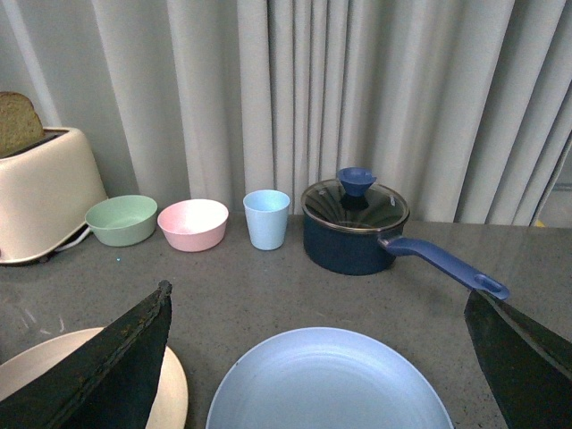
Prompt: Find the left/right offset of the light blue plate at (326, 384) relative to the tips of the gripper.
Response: 3.5cm right

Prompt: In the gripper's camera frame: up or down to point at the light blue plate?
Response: down

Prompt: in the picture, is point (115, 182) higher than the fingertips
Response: yes

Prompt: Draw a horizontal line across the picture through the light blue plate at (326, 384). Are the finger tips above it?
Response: yes

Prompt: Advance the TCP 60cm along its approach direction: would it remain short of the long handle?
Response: no

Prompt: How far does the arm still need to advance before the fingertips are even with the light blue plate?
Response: approximately 16.3cm

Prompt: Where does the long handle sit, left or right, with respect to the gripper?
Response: right

